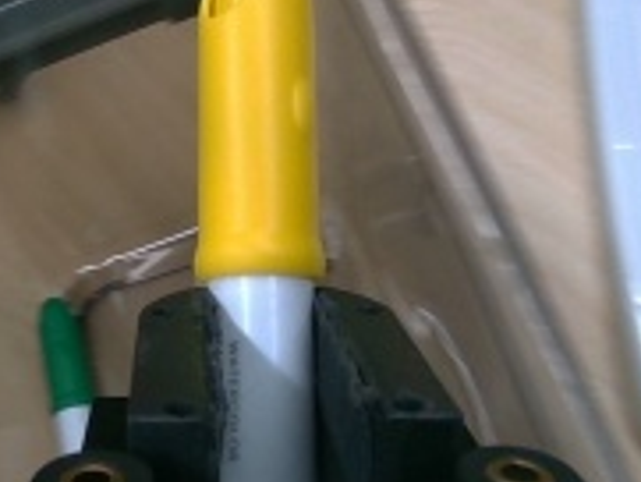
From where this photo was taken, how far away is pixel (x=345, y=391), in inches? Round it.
That's 3 inches.
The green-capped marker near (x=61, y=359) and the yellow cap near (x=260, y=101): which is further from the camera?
the green-capped marker
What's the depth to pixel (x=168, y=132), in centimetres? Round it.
The depth is 33 centimetres.
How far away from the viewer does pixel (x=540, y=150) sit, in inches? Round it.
Around 12 inches.
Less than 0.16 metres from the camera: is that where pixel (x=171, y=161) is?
no
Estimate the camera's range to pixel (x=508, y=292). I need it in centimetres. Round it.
Roughly 16 centimetres from the viewpoint.
